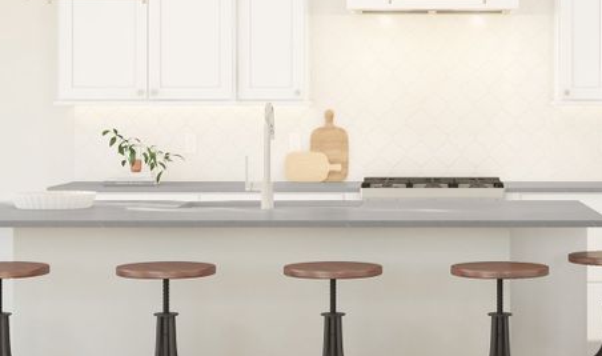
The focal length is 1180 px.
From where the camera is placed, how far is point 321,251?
4989 mm

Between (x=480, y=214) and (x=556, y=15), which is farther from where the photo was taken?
(x=556, y=15)

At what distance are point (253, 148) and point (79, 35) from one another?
4.05ft

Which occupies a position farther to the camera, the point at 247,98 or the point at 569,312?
the point at 247,98

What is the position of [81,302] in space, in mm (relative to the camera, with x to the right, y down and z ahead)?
(-903, 511, 5082)

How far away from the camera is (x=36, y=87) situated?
744 cm

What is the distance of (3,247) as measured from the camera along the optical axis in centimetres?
523

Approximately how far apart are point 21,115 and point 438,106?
2.56m

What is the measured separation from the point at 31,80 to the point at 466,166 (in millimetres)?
2720

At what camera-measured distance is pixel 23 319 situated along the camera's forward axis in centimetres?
511

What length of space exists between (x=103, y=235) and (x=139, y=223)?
0.43m

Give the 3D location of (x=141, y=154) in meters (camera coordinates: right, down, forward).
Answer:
(-0.96, -0.15, 7.37)

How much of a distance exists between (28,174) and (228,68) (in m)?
1.49

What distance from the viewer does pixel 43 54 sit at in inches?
291

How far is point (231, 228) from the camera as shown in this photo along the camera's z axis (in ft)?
16.4

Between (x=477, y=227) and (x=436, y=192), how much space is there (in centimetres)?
192

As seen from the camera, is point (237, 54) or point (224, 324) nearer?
point (224, 324)

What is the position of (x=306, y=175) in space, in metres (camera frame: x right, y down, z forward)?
(0.04, -0.02, 7.08)

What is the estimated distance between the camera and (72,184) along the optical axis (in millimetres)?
7228

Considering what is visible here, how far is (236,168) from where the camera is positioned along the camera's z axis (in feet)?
24.1

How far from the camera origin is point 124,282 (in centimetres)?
506
